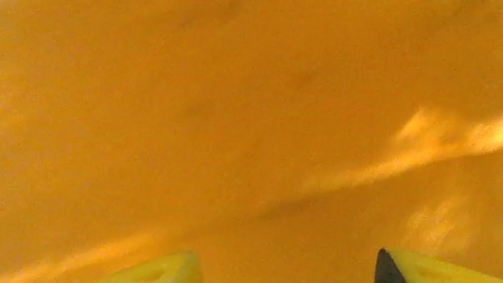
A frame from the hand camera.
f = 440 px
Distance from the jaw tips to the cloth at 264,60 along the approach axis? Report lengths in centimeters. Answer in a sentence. Only counting the approach direction, the cloth at 264,60 is forward of the fingertip plane by 8 centimeters.
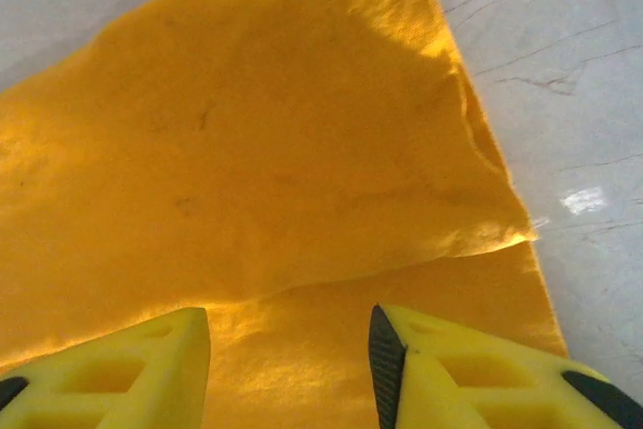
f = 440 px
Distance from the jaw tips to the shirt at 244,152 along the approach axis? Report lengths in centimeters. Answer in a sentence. Only counting the approach direction, the shirt at 244,152 is forward of the fingertip plane by 8 centimeters.
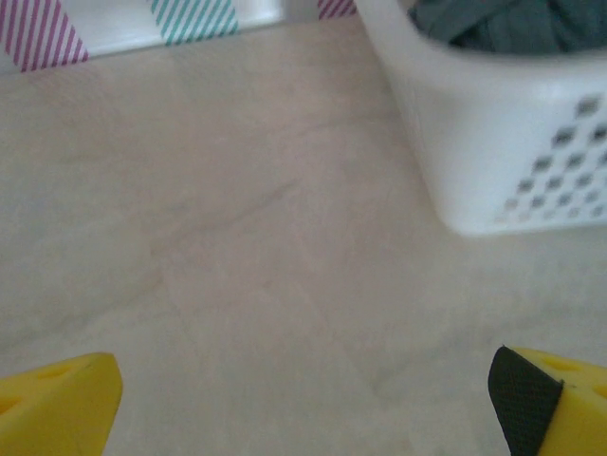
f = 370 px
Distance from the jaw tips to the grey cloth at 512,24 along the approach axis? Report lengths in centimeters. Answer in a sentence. Only counting the approach direction, the grey cloth at 512,24 is forward of the fingertip plane by 19 centimeters.
